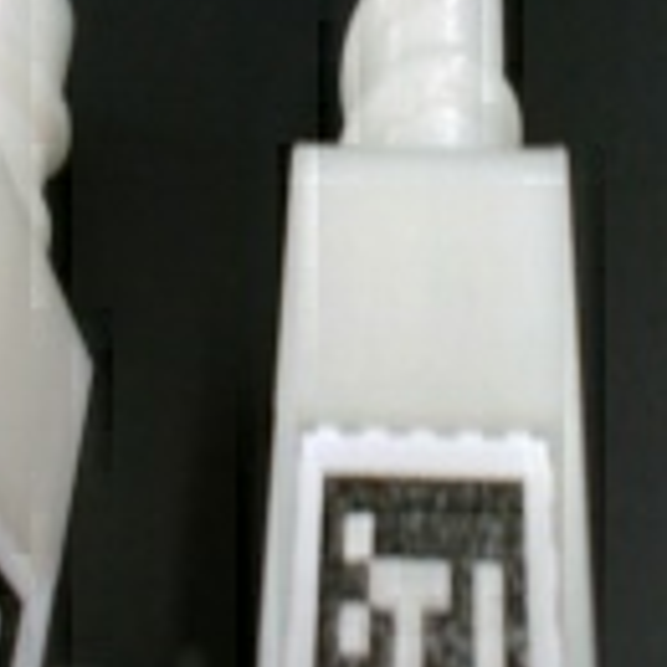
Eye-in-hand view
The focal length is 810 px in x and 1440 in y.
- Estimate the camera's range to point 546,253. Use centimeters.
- That's 8.5 centimeters.
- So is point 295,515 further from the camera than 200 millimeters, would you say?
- no
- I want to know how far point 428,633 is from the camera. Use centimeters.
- About 7.3 centimeters from the camera.
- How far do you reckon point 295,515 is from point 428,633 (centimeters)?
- Straight line: 1.4 centimeters.
